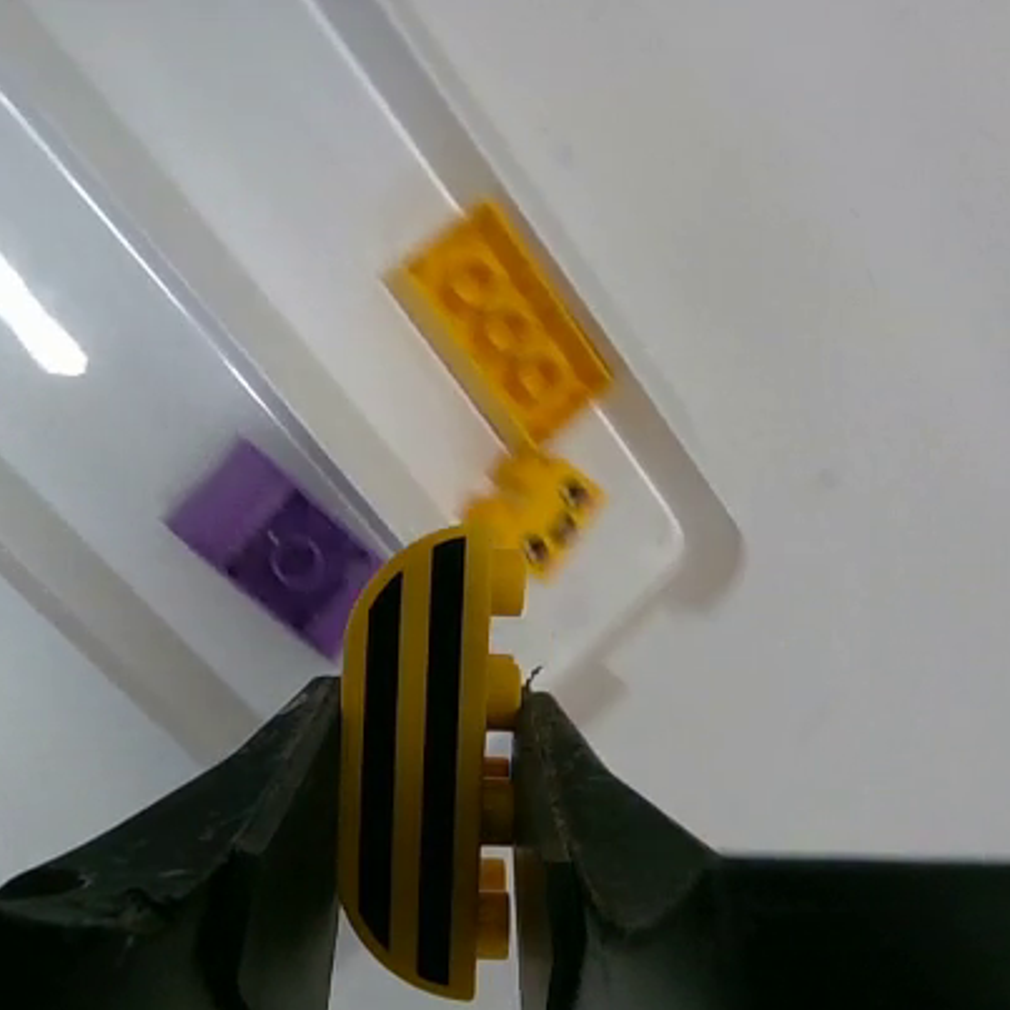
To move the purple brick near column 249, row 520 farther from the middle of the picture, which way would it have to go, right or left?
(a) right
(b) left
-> (b) left
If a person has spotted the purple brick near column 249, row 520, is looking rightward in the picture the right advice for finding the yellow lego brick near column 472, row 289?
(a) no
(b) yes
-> (b) yes
